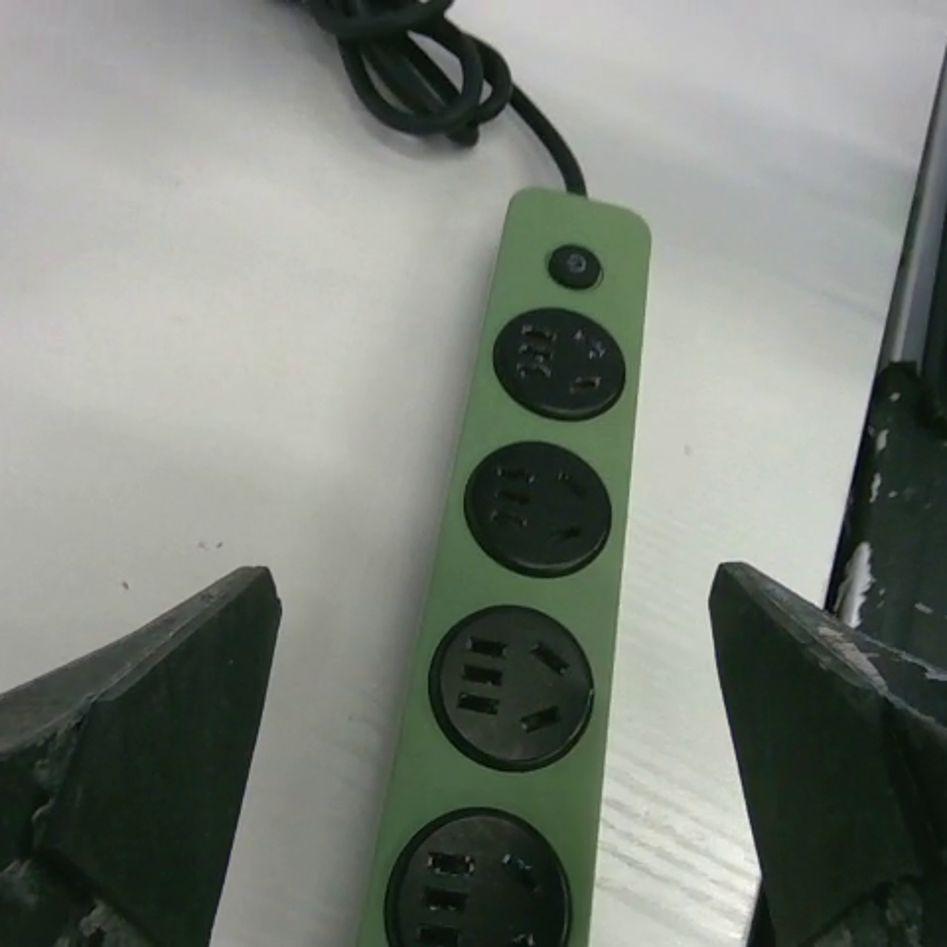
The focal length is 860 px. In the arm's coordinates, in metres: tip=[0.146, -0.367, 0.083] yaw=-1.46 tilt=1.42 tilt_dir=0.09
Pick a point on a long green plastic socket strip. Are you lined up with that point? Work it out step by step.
Long green plastic socket strip: at (547, 395)
Going straight down, the gripper lands at: (463, 663)
Gap right in the picture: about 0.020 m
Gap up in the picture: about 0.073 m
Picture right, in the arm's axes = (cos(yaw), sin(yaw)) = (cos(-1.46), sin(-1.46)) = (0.111, -0.994)
Picture up, in the arm's axes = (-sin(yaw), cos(yaw)) = (0.994, 0.111)
Move = gap right * picture right + gap up * picture up = 0.020 * (0.111, -0.994) + 0.073 * (0.994, 0.111) = (0.075, -0.012) m
Goal = tip + move = (0.146, -0.367) + (0.075, -0.012) = (0.221, -0.379) m
Distance to move = sqrt(0.075^2 + (-0.012)^2) = 0.076 m
Lined up (within 0.02 m)? 0.076 >= 0.02, so no
